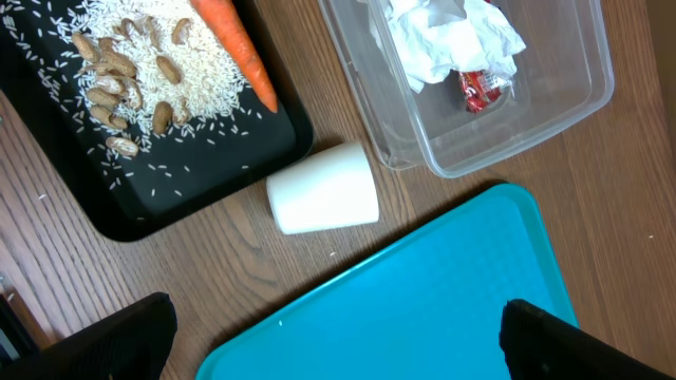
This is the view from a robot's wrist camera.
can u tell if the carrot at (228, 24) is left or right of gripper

left

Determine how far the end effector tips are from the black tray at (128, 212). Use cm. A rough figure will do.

27

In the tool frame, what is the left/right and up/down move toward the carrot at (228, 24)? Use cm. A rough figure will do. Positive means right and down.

[-9, -7]

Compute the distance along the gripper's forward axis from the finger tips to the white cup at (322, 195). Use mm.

176

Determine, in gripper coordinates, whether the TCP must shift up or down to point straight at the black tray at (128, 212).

down

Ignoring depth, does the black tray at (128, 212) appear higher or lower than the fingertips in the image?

Higher.

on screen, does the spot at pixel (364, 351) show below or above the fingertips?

Below.

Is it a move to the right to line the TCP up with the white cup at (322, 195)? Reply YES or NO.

NO.

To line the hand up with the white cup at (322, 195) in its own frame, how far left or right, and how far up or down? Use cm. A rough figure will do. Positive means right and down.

[-1, 5]

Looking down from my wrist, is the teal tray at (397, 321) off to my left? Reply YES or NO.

NO.

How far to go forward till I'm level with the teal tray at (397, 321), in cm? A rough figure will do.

21

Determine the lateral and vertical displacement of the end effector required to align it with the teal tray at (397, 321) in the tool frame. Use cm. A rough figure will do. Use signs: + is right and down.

[7, 23]

